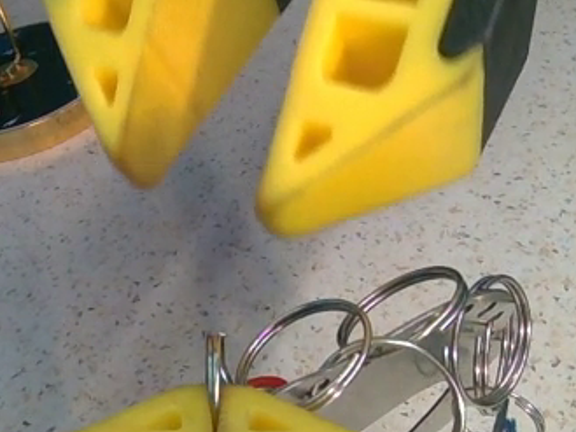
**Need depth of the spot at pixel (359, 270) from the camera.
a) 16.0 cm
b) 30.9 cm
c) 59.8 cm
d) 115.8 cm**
b

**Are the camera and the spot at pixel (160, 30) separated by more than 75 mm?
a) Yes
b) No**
a

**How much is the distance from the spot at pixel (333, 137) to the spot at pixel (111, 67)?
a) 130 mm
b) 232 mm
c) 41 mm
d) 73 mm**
c

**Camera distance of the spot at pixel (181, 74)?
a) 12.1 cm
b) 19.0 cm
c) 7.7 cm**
a

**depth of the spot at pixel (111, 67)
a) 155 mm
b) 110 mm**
b

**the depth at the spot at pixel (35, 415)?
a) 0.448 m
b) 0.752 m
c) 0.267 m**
c

